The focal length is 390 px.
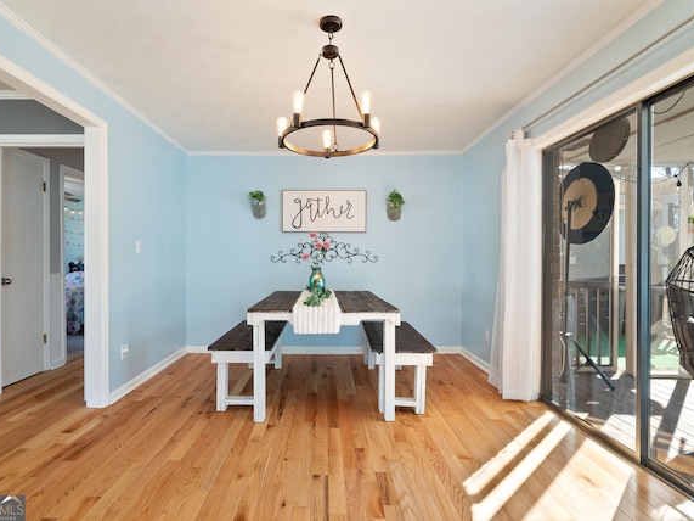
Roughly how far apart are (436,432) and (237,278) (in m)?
2.80

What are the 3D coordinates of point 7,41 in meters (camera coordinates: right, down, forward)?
(-1.75, -1.12, 1.94)

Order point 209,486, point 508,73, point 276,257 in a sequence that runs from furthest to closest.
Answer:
point 276,257 → point 508,73 → point 209,486

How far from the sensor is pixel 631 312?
2143 mm

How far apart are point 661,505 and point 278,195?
3854mm

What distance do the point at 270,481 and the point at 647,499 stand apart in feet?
5.63

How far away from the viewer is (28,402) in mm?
2826

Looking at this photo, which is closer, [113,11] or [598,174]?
[113,11]

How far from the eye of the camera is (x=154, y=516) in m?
1.59

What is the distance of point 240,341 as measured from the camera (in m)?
2.84

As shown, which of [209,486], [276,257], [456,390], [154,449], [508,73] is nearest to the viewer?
[209,486]

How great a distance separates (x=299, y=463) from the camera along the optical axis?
6.64ft

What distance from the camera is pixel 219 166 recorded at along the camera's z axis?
172 inches

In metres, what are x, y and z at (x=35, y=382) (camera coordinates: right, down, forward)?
(-2.71, 1.06, 3.28)

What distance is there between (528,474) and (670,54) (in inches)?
82.4

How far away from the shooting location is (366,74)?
2569 millimetres

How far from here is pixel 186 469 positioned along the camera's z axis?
1.95m

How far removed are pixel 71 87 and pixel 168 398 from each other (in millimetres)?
2268

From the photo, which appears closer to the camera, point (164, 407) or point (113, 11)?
point (113, 11)

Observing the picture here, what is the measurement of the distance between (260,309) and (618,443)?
223cm

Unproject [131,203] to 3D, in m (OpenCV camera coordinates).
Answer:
(-1.79, -0.47, 3.15)

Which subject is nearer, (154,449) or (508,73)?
(154,449)

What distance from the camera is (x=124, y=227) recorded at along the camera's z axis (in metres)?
3.03
